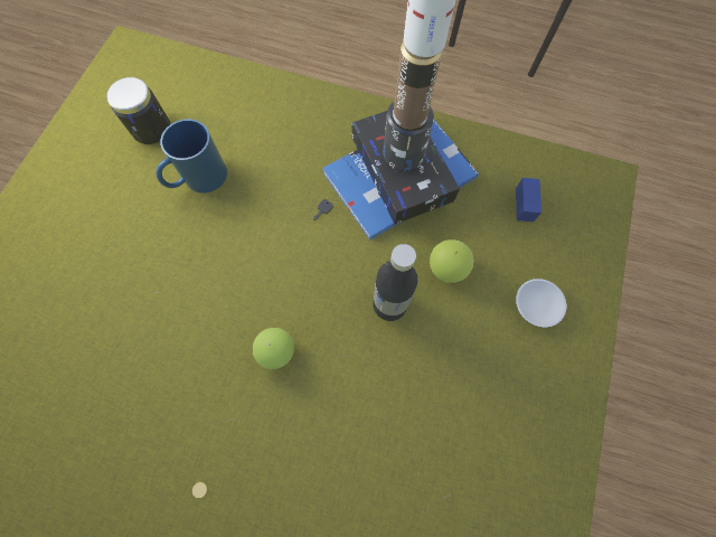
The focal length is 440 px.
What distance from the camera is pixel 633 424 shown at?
143.8 centimetres

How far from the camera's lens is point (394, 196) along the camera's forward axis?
757 mm

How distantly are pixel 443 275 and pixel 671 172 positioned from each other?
158.1 centimetres

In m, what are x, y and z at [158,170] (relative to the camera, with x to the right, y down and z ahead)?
(-0.341, -0.167, 0.746)

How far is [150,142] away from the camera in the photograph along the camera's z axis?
2.812 ft

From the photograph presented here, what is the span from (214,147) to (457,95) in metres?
1.419

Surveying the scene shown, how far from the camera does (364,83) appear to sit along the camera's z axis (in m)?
1.913

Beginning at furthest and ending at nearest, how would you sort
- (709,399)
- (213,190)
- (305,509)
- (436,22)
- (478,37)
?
(478,37), (709,399), (213,190), (305,509), (436,22)

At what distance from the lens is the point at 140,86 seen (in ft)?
2.582

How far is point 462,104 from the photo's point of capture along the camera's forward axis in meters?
1.876

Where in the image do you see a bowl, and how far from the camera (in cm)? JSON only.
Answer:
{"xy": [540, 302], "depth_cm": 75.7}

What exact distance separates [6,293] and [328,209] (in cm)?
58.2

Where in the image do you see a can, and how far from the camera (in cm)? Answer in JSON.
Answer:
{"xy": [405, 142], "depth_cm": 69.3}

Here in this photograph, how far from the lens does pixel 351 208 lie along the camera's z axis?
2.633ft

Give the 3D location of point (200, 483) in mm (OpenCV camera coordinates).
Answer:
(-238, 326, 660)

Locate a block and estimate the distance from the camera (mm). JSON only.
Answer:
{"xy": [528, 199], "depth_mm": 787}

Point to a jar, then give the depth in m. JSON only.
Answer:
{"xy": [138, 110], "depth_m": 0.782}

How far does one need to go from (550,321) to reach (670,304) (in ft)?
3.819

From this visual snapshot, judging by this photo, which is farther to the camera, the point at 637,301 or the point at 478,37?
the point at 478,37

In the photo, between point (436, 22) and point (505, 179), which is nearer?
point (436, 22)

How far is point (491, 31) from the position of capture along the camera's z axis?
201.8cm
